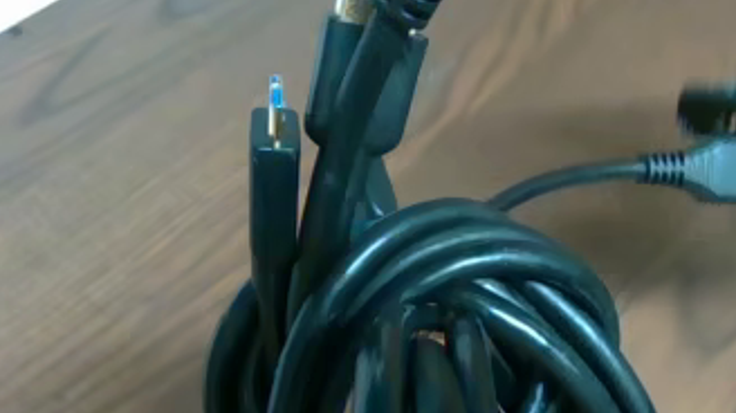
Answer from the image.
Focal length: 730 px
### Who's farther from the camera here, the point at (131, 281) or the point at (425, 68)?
point at (425, 68)

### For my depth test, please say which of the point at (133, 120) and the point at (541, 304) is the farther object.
point at (133, 120)

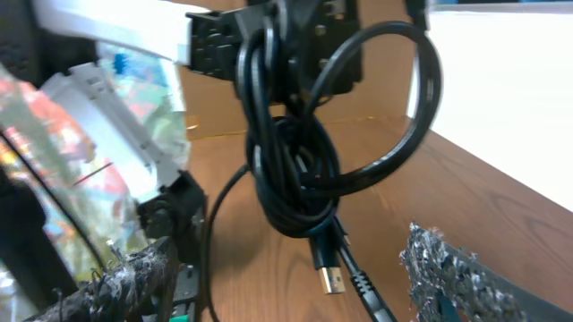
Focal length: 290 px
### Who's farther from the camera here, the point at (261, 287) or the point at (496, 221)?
point at (496, 221)

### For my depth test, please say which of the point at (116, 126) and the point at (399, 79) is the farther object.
point at (399, 79)

